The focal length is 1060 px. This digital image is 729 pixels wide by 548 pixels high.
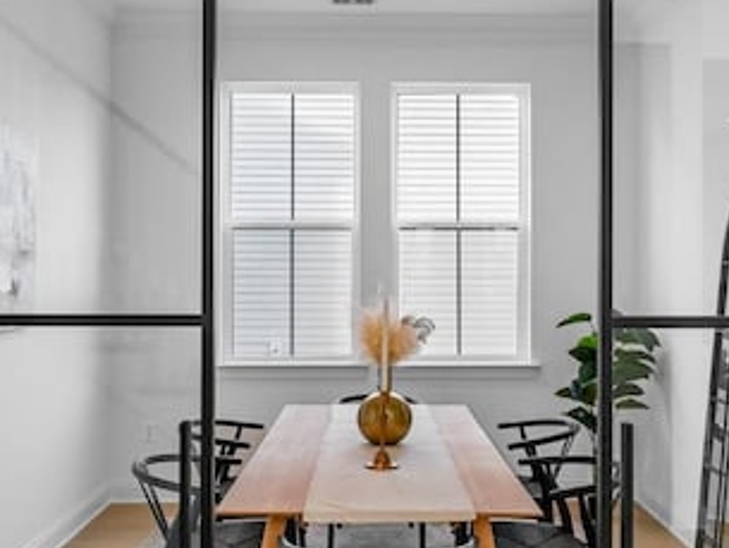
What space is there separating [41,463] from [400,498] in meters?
1.30

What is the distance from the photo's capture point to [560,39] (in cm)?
597

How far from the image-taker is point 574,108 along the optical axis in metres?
6.00

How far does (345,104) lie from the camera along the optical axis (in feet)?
19.7

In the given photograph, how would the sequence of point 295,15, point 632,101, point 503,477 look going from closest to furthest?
point 632,101 → point 503,477 → point 295,15

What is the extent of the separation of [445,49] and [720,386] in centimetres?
449

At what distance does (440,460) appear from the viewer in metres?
3.44

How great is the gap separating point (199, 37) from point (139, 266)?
386 millimetres

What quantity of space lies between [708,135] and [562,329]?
14.4 ft

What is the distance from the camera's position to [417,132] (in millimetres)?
6086

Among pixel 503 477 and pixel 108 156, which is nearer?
pixel 108 156

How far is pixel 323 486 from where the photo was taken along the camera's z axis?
9.86 feet

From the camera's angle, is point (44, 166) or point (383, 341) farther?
point (383, 341)

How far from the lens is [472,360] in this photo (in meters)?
6.04

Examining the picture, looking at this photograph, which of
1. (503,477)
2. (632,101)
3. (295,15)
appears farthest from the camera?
(295,15)

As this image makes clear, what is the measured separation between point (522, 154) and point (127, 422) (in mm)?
4655

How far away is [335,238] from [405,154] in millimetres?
629

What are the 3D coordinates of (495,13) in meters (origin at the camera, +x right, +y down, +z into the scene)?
(0.72, -1.43, 5.81)

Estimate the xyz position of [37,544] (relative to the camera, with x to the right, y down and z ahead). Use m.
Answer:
(-0.54, 0.44, 1.74)

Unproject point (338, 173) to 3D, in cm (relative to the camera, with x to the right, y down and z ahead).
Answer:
(-15, -57, 604)

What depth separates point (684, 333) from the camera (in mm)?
1702

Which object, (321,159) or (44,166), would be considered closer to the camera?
(44,166)

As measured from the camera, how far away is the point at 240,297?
238 inches
